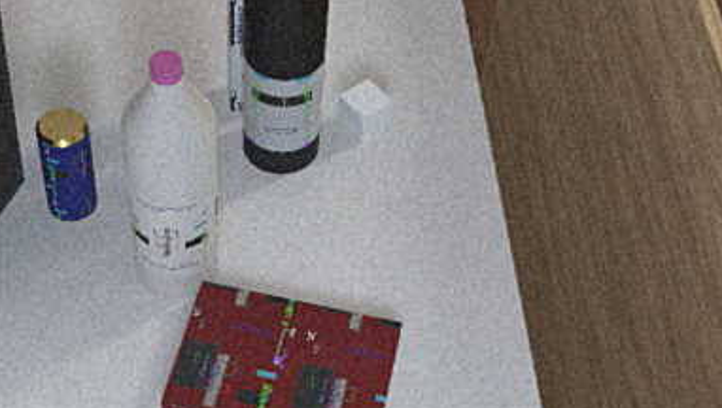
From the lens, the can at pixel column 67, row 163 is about 4.6 feet away.
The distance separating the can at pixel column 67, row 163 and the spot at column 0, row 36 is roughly 0.5 feet.
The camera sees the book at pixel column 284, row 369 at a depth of 4.4 feet.
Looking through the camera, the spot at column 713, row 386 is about 4.7 feet away.
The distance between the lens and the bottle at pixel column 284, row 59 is 4.5 feet.
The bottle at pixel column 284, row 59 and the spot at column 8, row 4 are 1.5 feet apart.
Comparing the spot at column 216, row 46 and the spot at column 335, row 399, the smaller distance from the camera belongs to the spot at column 335, row 399.
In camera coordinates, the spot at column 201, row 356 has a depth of 4.4 feet.
